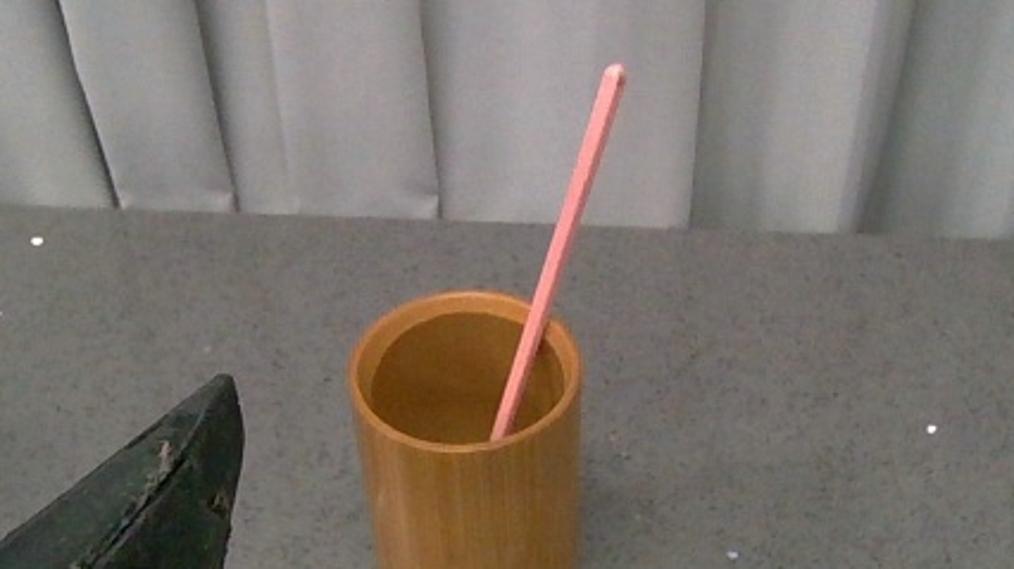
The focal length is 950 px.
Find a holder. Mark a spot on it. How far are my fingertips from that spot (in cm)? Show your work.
Where the fingertips would meet: at (608, 400), depth ≈ 10.0 cm
Holder: at (467, 489), depth ≈ 30.7 cm
Ahead = object depth − fingertip depth = 30.7 − 10.0 = 20.7 cm
Right of the fingertips ≈ -2.9 cm
Down from the fingertips ≈ 7.5 cm
Distance = √(ahead² + right² + down²) = √(20.7² + (-2.9)² + 7.5²) = 22.2 cm
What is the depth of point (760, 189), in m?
0.656
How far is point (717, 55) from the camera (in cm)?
61.3
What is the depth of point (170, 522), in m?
0.082
